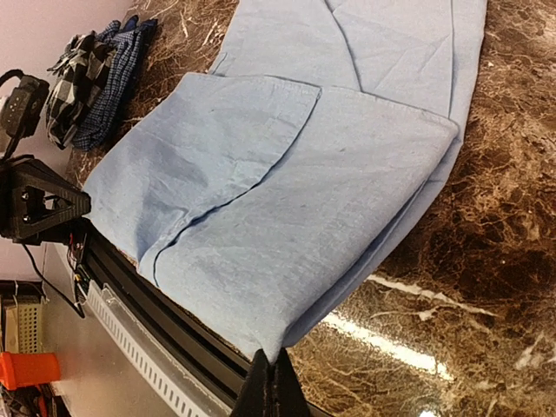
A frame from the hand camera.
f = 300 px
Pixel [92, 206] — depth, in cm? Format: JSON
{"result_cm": 24.7}
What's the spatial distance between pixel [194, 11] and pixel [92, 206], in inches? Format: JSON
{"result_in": 12.8}
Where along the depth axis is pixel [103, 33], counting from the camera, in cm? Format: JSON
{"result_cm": 41.1}
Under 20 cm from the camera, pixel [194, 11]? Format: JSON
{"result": false}
